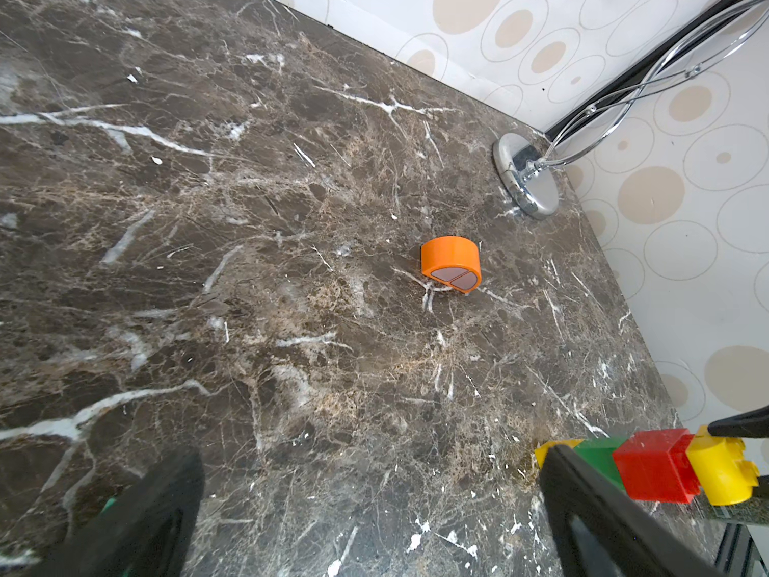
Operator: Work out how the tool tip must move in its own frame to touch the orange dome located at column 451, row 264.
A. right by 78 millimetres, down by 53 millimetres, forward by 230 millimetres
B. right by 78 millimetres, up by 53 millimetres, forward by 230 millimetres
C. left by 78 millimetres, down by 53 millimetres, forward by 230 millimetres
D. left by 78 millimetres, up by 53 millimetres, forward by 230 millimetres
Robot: A
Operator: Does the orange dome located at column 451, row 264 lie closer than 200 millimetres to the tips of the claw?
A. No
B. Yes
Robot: A
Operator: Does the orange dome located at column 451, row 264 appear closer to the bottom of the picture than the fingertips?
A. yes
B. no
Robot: B
